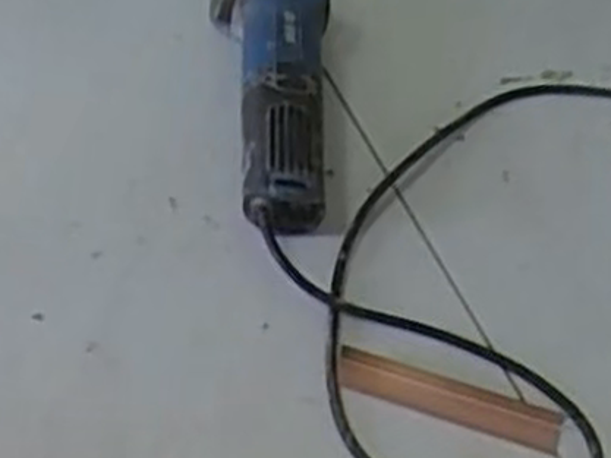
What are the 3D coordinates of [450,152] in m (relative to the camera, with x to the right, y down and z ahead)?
(0.098, -0.052, 0.756)

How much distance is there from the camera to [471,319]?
2.187 ft

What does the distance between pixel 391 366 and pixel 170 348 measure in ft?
0.435

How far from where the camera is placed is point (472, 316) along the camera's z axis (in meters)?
0.668

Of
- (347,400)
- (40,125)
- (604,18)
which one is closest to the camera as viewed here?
(347,400)

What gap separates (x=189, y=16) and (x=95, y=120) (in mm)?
116

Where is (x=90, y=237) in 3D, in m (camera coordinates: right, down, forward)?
(-0.140, 0.006, 0.704)

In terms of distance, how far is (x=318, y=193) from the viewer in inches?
27.04

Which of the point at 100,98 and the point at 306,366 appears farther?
the point at 100,98

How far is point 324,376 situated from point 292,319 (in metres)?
0.043

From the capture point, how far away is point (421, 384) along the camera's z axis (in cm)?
64.9

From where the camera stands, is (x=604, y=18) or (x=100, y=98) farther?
(x=604, y=18)

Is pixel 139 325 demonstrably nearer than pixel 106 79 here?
Yes

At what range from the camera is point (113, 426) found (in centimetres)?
62.9

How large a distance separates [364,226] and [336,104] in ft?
0.325

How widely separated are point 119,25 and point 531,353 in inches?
16.12

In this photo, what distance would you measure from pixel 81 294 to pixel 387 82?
16.53 inches

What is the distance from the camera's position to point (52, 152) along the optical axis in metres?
0.755

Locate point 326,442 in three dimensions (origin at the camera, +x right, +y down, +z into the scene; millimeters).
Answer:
(11, 121, 626)

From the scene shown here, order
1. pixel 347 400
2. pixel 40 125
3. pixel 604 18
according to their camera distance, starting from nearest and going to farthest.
1. pixel 347 400
2. pixel 40 125
3. pixel 604 18

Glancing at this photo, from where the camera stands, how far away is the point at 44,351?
2.146 feet

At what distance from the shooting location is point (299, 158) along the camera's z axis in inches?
27.14

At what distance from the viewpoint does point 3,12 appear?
2.744 ft
